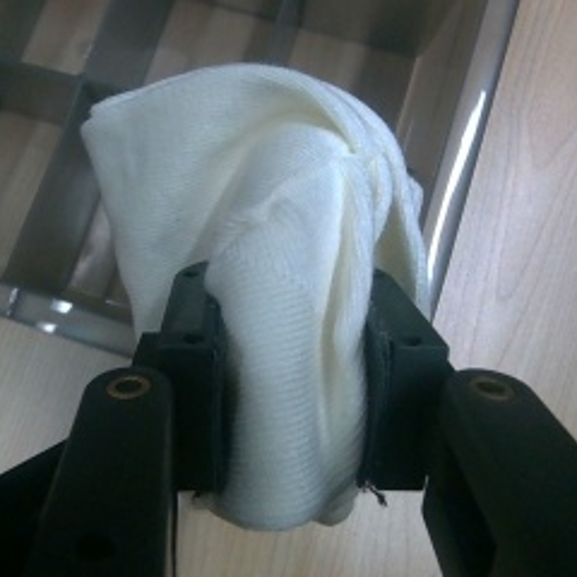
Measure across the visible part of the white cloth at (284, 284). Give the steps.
Physical span ≈ 8.3 cm
Edges: (226, 68), (346, 513)
Span in the image = √((346 − 226)² + (513 − 68)²) = 461 px
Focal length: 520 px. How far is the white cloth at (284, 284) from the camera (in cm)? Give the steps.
Distance = focal length × physical span ÷ span in the image = 520 × 8.3 ÷ 461 = 9.4 cm
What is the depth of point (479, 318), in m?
0.21
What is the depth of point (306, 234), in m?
0.09
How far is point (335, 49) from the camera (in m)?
0.22
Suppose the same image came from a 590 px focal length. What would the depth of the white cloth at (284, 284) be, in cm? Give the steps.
Distance = focal length × physical span ÷ span in the image = 590 × 8.3 ÷ 461 = 10.6 cm
